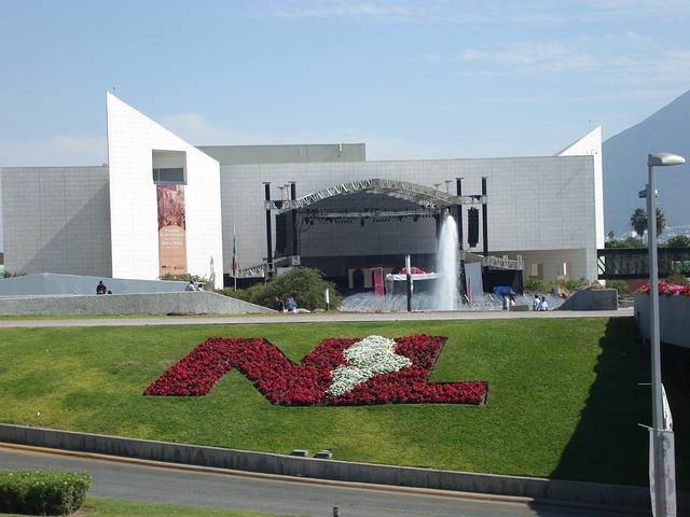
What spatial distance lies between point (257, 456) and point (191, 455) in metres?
1.85

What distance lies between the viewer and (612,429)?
79.6ft

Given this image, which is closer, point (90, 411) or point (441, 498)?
point (441, 498)

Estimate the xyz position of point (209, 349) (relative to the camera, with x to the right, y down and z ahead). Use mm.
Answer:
(-4382, 2950, 32281)

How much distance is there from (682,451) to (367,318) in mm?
17293

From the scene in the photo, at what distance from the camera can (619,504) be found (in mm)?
21484

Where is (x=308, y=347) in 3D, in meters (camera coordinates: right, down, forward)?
(-1.18, 2.90, 32.50)

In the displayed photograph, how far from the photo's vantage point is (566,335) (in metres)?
31.4

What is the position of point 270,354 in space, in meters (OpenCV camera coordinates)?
(-2.38, 3.06, 31.62)

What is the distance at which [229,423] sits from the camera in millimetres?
26578

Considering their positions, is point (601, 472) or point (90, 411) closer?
point (601, 472)

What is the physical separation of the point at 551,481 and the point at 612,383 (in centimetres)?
589

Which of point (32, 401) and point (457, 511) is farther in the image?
point (32, 401)

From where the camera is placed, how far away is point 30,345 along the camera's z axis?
33.8 metres

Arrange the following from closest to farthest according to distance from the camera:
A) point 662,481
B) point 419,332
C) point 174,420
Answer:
point 662,481
point 174,420
point 419,332

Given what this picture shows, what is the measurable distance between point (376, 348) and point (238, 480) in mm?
8692

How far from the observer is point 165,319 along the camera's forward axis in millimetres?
40375

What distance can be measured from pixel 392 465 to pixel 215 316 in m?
20.1

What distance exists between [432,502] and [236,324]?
621 inches

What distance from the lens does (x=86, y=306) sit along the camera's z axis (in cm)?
4403

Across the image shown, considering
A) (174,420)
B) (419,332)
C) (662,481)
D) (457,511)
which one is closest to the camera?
(662,481)

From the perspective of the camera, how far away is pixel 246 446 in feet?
82.5

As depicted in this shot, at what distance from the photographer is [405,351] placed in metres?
30.8
